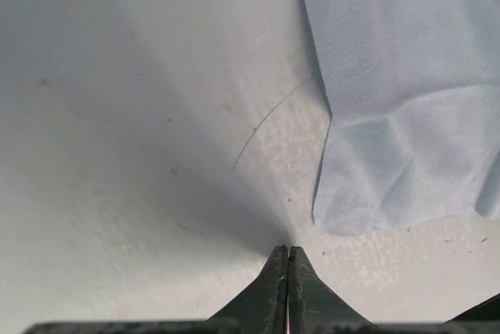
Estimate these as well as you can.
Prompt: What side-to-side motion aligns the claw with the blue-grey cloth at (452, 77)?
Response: Laterally, the blue-grey cloth lies away from the gripper tips by 59 mm right.

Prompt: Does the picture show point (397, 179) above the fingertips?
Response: Yes.

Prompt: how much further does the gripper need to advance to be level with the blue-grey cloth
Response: In the pointing direction, the distance still to close between the jaws and the blue-grey cloth is 40 mm.

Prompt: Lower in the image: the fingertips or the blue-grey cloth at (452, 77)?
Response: In the image, the fingertips appear lower than the blue-grey cloth at (452, 77).

